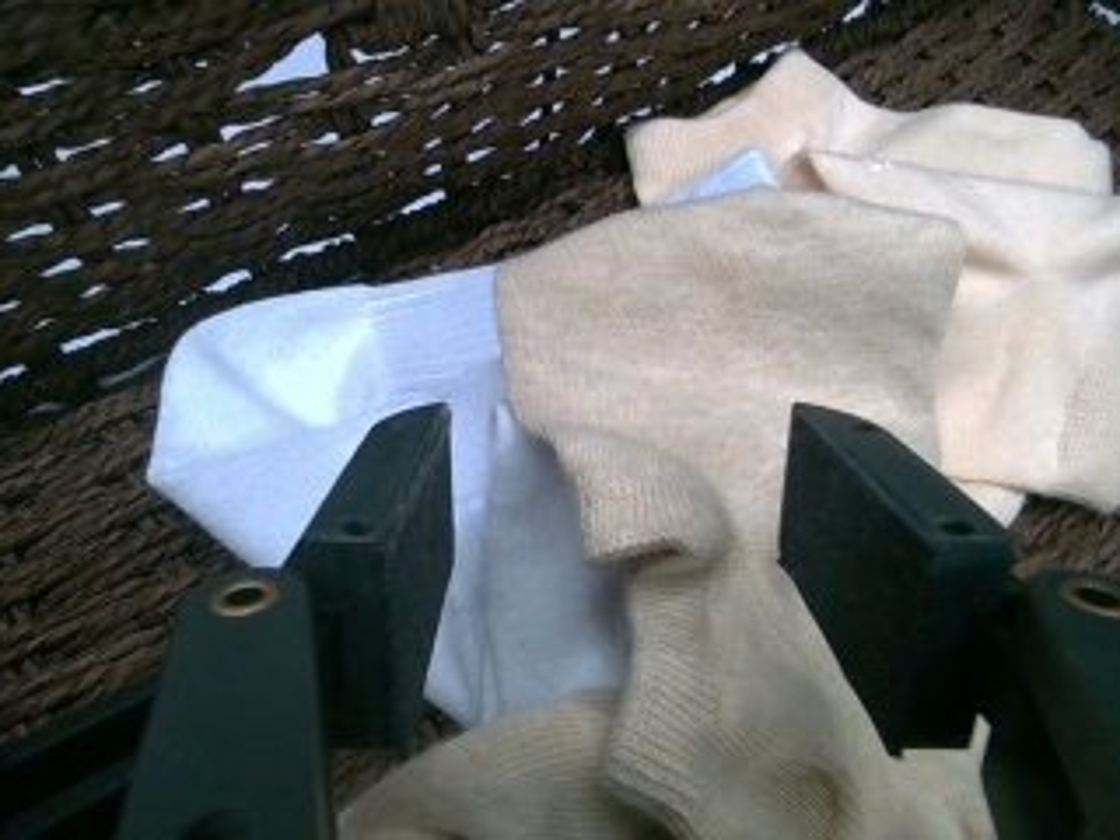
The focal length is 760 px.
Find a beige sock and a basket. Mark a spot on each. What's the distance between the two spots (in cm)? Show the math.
Beige sock: pixel (799, 113), depth: about 20.1 cm
Basket: pixel (71, 183), depth: about 13.5 cm
Gap in the image plane: about 15.8 cm
Depth gap = 20.1 - 13.5 = 6.6 cm
Total distance = sqrt(gap in the image plane^2 + depth gap^2) = sqrt(15.8^2 + 6.6^2) = 17.1 cm
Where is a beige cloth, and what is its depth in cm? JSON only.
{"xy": [680, 327], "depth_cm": 13.2}
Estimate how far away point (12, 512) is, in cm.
15.7
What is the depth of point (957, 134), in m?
0.20
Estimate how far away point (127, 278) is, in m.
0.16
